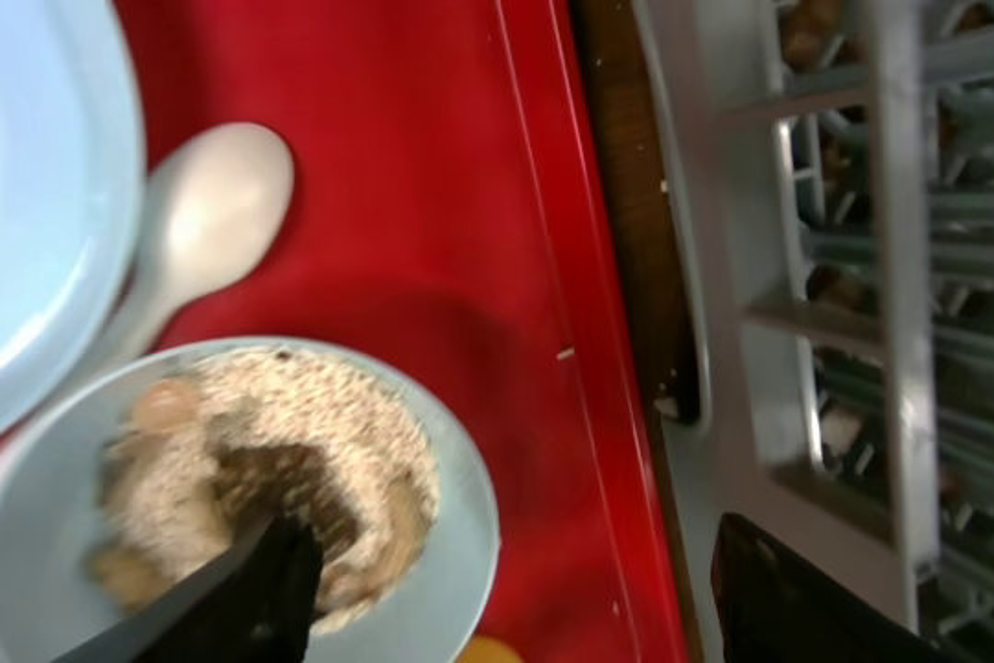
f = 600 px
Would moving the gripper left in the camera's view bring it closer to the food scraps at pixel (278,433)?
Yes.

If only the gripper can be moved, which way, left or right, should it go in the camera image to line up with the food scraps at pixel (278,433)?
Left.

